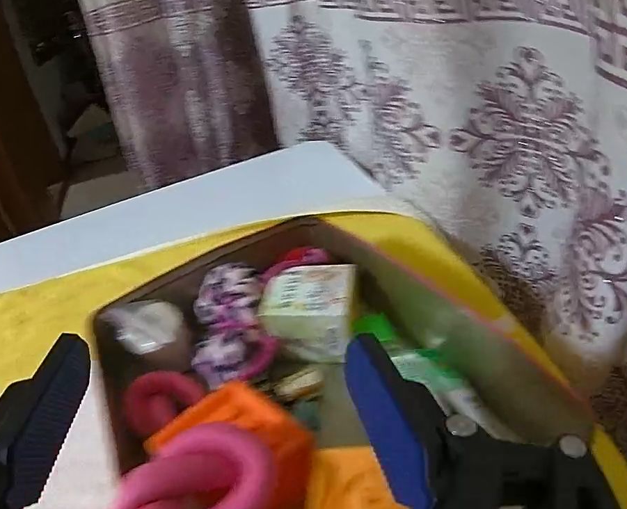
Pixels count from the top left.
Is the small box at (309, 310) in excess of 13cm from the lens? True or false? True.
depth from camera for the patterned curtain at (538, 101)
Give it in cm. 29
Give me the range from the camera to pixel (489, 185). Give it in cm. 35
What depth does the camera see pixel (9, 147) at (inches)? 53
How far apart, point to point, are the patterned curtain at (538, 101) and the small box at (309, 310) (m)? 0.24
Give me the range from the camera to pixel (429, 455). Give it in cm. 7
